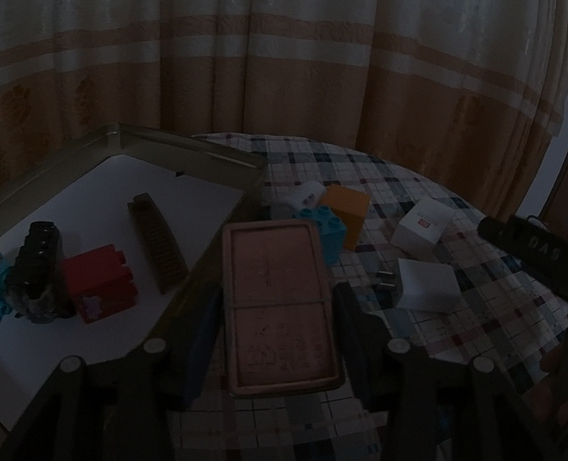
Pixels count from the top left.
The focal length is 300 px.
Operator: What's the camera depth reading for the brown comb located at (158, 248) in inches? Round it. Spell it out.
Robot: Eight inches
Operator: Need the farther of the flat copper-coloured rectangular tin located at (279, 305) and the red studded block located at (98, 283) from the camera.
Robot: The red studded block
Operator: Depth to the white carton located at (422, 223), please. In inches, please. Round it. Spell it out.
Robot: Ten inches
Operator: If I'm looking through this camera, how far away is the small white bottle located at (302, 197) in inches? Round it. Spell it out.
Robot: Ten inches
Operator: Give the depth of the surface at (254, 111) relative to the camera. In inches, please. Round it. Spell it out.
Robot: Seventeen inches
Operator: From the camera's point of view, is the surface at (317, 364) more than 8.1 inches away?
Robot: No
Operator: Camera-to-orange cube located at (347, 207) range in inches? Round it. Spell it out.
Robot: Nine inches
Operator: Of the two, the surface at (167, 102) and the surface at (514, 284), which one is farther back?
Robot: The surface at (167, 102)
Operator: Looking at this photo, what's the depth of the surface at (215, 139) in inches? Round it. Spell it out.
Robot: Fifteen inches
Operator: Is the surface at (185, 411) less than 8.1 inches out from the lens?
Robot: Yes
